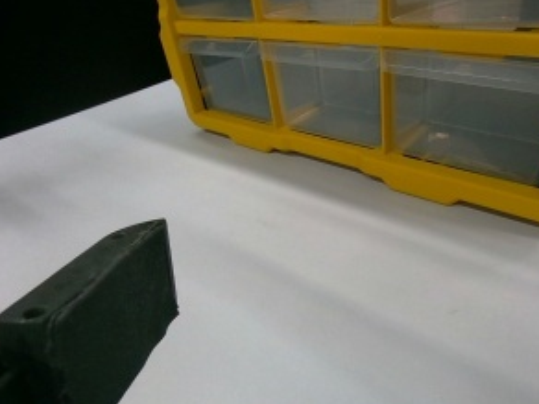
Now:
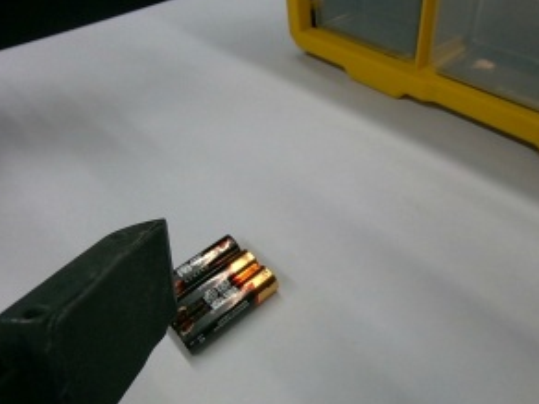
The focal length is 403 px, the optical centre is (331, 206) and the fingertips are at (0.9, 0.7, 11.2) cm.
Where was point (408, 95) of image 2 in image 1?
[275, 148]
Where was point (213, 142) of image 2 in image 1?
[117, 201]
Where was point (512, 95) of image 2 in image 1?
[338, 135]
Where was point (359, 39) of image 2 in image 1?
[238, 113]
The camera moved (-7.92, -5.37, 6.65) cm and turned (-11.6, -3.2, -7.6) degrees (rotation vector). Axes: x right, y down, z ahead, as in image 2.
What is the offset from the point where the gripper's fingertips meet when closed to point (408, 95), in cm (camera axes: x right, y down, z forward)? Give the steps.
In image 1: (275, 148)
Lens distortion: small
Without the rotation = (275, 148) rotated by (11.6, 3.2, 7.6) degrees = (310, 56)
Disparity in x = 310 - 408 = -98 px
Pixels from centre = 310 - 331 = -21 px
Depth = (focal length * move right - pixels from centre * move ahead) / disparity = (403 * (-7.92) - (-21) * 6.65) / (-98) = (-3191.76 - (-139.65)) / (-98) = -3052.11 / (-98) = 31.1 cm
Right of the camera = (x - centre x) * depth / focal length = (408 - 331) * 31.1 / 403 = 5.9 cm
Down from the camera = (y - centre y) * depth / focal length = (95 - 206) * 31.1 / 403 = -8.6 cm
Offset = (right, down, depth) - fingertips = (5.9, -8.6, 31.1) - (0.9, 0.7, 11.2) = (5.0, -9.3, 19.9) cm
Would closing now pinch that exact spot? no
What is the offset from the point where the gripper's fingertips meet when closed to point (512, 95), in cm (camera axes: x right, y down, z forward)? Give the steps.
In image 1: (338, 135)
Lens distortion: small
Without the rotation = (338, 135) rotated by (11.6, 3.2, 7.6) degrees = (377, 50)
Disparity in x = 377 - 512 = -135 px
Pixels from centre = 377 - 331 = 46 px
Depth = (focal length * move right - pixels from centre * move ahead) / disparity = (403 * (-7.92) - 46 * 6.65) / (-135) = (-3191.76 - 305.9) / (-135) = -3497.66 / (-135) = 25.9 cm
Right of the camera = (x - centre x) * depth / focal length = (512 - 331) * 25.9 / 403 = 11.6 cm
Down from the camera = (y - centre y) * depth / focal length = (95 - 206) * 25.9 / 403 = -7.1 cm
Offset = (right, down, depth) - fingertips = (11.6, -7.1, 25.9) - (0.9, 0.7, 11.2) = (10.7, -7.8, 14.7) cm
Would closing now pinch that exact spot? no
